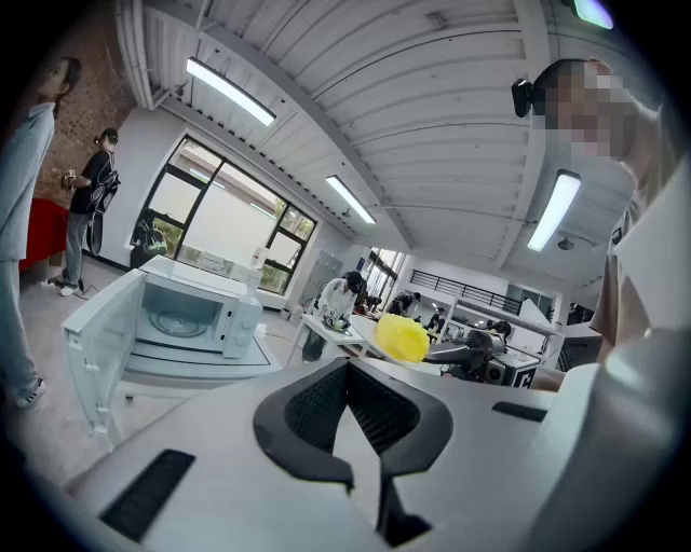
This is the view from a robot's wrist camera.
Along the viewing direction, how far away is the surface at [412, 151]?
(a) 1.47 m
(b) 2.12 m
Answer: a
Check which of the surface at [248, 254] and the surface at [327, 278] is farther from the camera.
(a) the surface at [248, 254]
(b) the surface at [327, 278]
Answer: b
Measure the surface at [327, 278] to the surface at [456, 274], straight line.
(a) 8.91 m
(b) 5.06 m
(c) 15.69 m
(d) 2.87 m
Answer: b
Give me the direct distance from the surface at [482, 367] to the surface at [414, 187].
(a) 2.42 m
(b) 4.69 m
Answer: a
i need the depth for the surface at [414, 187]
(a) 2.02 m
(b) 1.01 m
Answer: a
